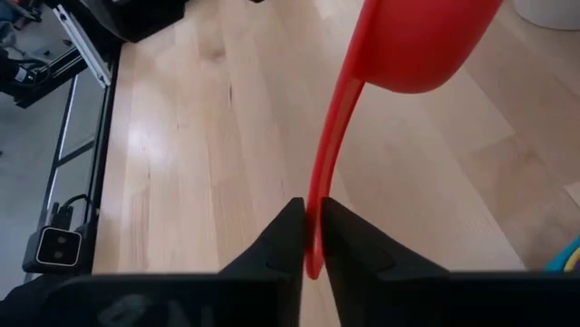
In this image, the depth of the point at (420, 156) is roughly 25.3 cm.
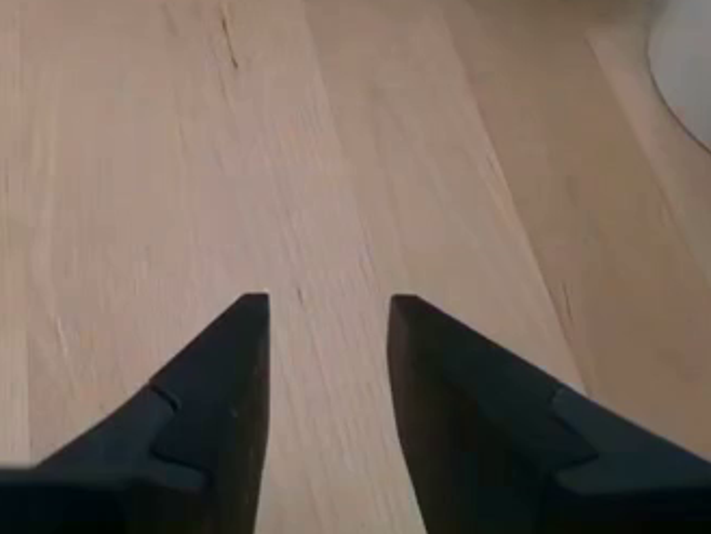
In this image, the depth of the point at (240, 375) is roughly 7.6 cm.
